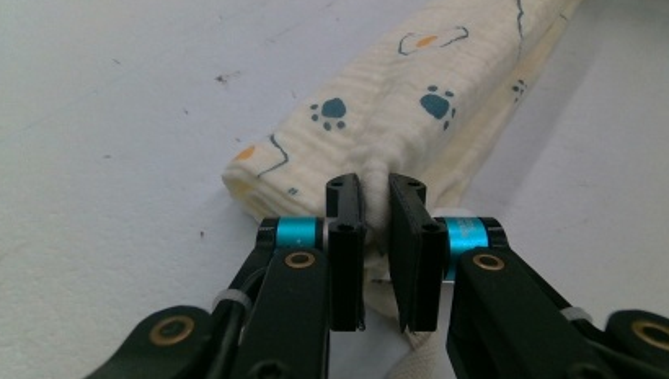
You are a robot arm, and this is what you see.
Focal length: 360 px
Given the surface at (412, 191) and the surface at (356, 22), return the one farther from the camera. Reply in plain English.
The more distant is the surface at (356, 22).
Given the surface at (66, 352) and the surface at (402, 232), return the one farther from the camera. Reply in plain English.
The more distant is the surface at (66, 352).
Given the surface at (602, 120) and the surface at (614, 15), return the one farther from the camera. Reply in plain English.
The more distant is the surface at (614, 15).
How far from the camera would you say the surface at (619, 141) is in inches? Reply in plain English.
Estimated at 7 in.
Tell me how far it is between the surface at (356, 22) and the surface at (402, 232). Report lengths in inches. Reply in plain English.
Roughly 7 in.
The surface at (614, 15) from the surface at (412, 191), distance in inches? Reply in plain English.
About 10 in apart.
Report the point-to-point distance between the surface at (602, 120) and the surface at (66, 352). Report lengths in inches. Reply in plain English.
10 in
